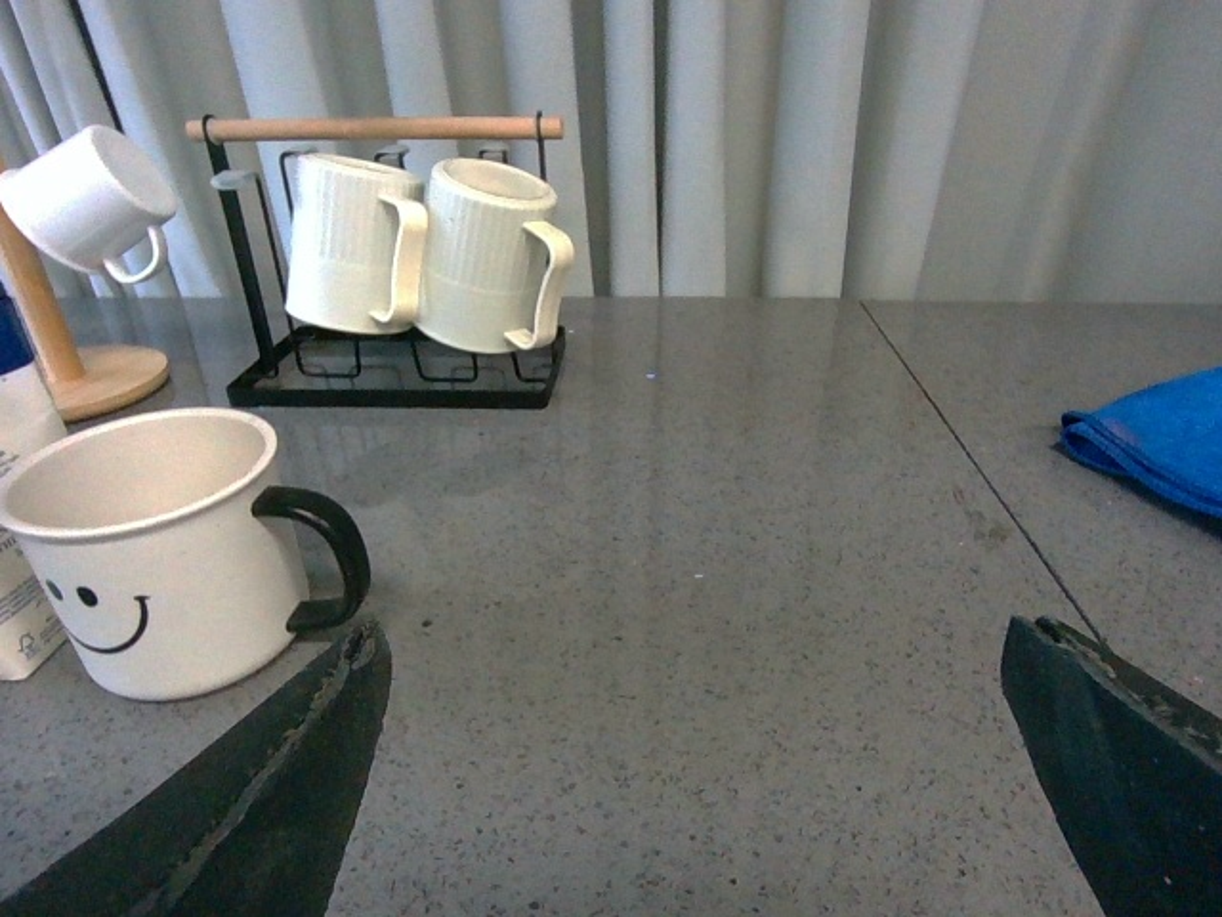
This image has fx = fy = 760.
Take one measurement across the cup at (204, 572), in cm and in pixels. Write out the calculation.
Real span ~ 12.0 cm
Edge pixels: (120, 421), (258, 668)
Span in the image = sqrt((258 - 120)**2 + (668 - 421)**2) = 283 px
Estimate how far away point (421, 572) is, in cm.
36.6
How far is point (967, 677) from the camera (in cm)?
30.1
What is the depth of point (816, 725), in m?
0.28
